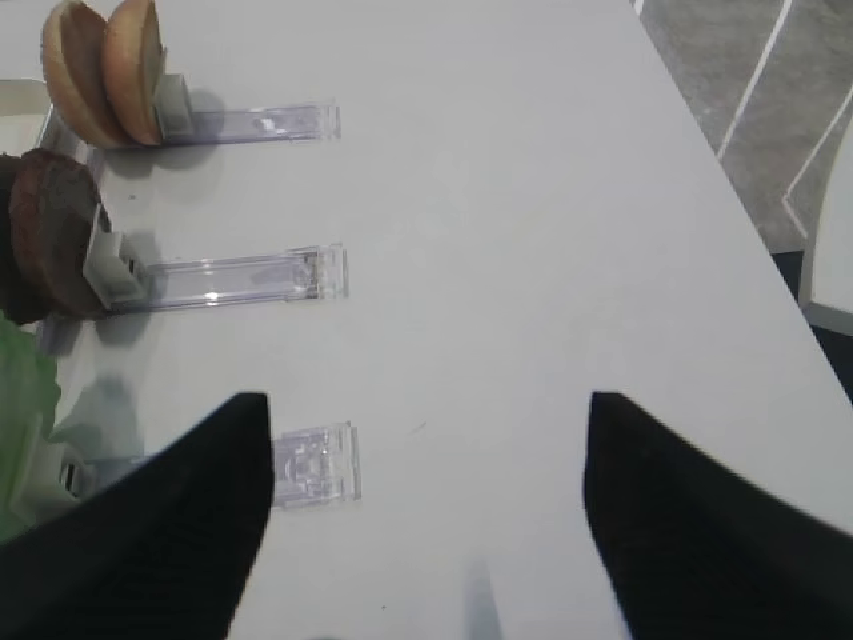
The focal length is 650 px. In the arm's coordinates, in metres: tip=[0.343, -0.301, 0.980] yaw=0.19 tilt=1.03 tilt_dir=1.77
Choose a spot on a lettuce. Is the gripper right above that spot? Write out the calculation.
Lettuce: pixel (23, 402)
Spot straight below the gripper: below the image
Error right in the image: about -0.182 m
Error up in the image: about 0.087 m
Image right, in the arm's axes = (cos(yaw), sin(yaw)) = (cos(0.19), sin(0.19)) = (0.982, 0.189)
Image up, in the arm's axes = (-sin(yaw), cos(yaw)) = (-0.189, 0.982)
Move = error right * image right + error up * image up = -0.182 * (0.982, 0.189) + 0.087 * (-0.189, 0.982) = (-0.195, 0.051) m
Target = tip + move = (0.343, -0.301) + (-0.195, 0.051) = (0.148, -0.250) m
Distance to move = sqrt((-0.195)^2 + 0.051^2) = 0.202 m
Lined up (within 0.02 m)? 0.202 >= 0.02, so no
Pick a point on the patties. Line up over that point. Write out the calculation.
Patties: pixel (51, 232)
Spot straight below the gripper: below the image
Error right in the image: about -0.190 m
Error up in the image: about 0.171 m
Image right, in the arm's axes = (cos(yaw), sin(yaw)) = (cos(0.19), sin(0.19)) = (0.982, 0.189)
Image up, in the arm's axes = (-sin(yaw), cos(yaw)) = (-0.189, 0.982)
Move = error right * image right + error up * image up = -0.190 * (0.982, 0.189) + 0.171 * (-0.189, 0.982) = (-0.219, 0.132) m
Target = tip + move = (0.343, -0.301) + (-0.219, 0.132) = (0.124, -0.169) m
Distance to move = sqrt((-0.219)^2 + 0.132^2) = 0.256 m
Lined up already (within 0.02 m)? 0.256 >= 0.02, so no
